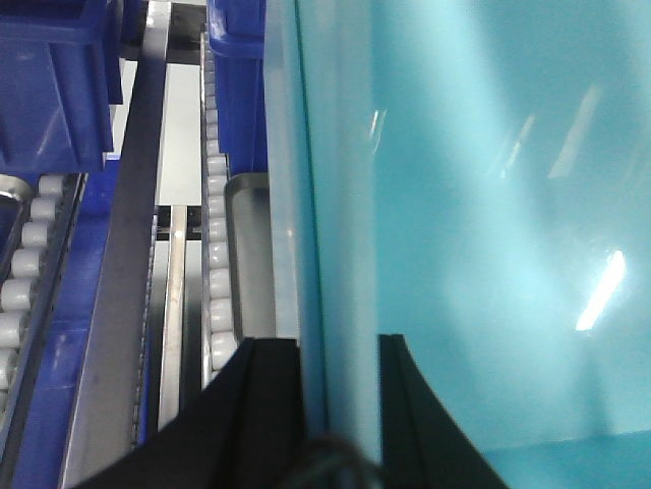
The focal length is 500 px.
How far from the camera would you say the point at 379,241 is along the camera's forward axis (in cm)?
22.9

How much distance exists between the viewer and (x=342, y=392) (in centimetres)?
8.3

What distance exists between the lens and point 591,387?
21.2 cm

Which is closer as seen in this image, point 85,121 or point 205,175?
point 85,121

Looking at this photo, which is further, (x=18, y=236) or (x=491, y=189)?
(x=18, y=236)

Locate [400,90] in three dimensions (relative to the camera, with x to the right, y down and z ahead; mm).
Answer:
(40, -60, 231)

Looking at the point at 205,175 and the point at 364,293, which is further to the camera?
the point at 205,175

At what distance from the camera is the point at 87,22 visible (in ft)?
1.424

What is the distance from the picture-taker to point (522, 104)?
22.0 centimetres

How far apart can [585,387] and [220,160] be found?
477 millimetres

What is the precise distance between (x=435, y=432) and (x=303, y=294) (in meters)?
0.033

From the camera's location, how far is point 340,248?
0.292 feet

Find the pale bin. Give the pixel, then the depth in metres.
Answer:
(477, 203), 0.226 metres

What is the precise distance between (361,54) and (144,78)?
0.594m

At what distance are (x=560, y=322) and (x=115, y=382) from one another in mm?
290

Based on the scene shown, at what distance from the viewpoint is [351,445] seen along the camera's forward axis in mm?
78

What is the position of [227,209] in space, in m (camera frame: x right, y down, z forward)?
(-0.092, -0.013, 0.548)

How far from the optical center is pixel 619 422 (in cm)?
21.1
